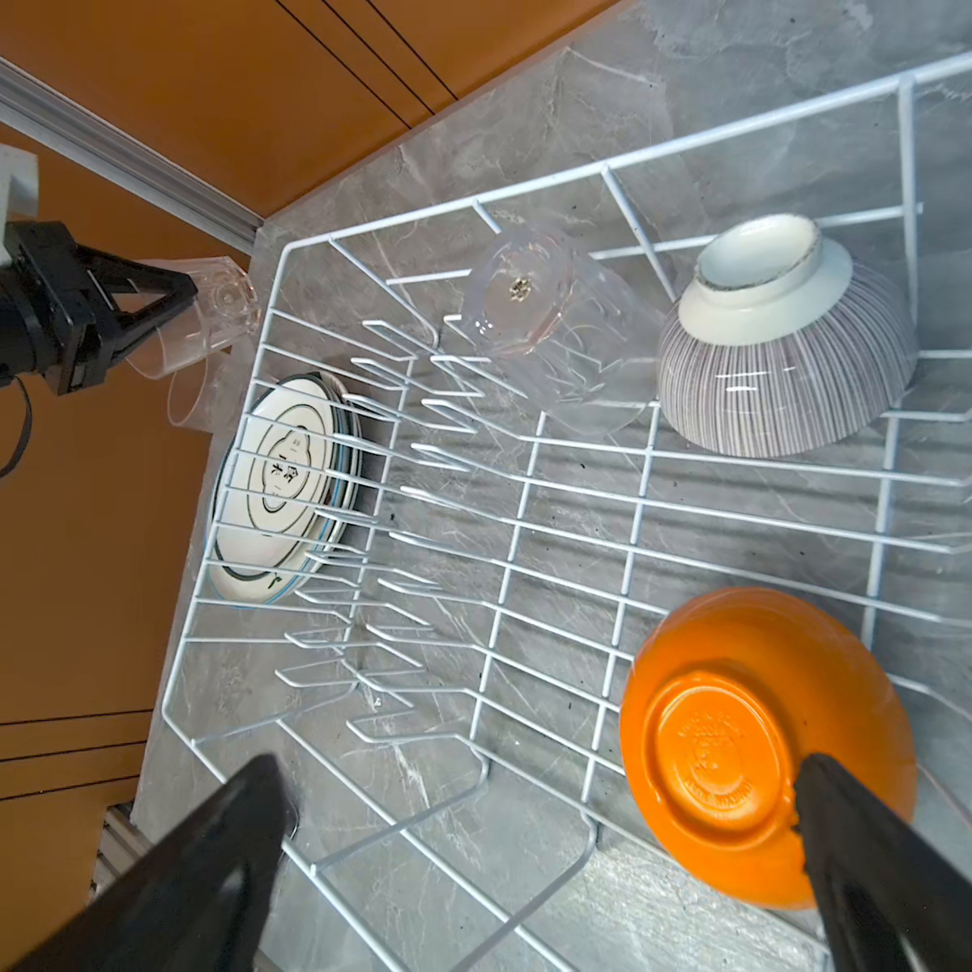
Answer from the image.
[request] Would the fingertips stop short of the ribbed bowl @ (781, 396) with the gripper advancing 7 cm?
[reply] yes
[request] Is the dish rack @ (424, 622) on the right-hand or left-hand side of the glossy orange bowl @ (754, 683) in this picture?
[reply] left
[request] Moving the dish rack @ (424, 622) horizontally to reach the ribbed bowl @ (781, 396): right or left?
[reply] right
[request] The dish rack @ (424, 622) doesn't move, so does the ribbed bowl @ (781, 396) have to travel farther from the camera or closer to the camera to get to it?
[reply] farther
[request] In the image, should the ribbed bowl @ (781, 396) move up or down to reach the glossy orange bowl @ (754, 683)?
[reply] down
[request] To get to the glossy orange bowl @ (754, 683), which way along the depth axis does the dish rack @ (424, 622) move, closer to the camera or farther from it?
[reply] closer
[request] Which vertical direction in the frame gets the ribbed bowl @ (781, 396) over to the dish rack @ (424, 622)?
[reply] down
